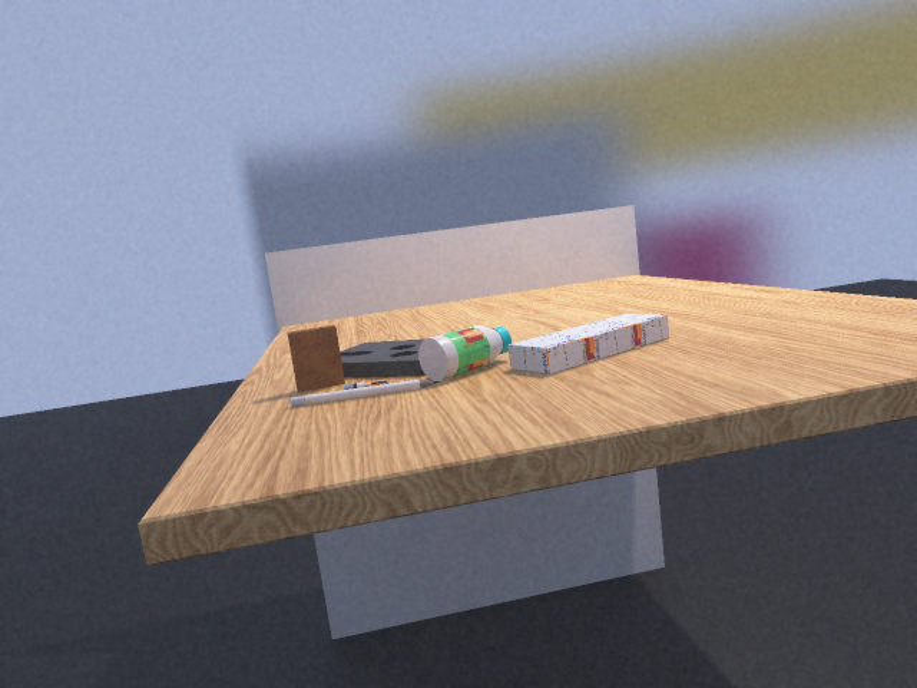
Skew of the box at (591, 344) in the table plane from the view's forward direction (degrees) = 55
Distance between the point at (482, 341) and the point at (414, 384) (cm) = 9.1
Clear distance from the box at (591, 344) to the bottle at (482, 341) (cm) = 2.2
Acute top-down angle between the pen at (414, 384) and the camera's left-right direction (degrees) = 4
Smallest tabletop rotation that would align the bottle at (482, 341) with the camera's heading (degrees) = 48
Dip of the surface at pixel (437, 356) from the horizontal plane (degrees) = 89
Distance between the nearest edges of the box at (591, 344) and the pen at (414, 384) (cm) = 8.2
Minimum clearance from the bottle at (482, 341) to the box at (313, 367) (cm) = 9.0
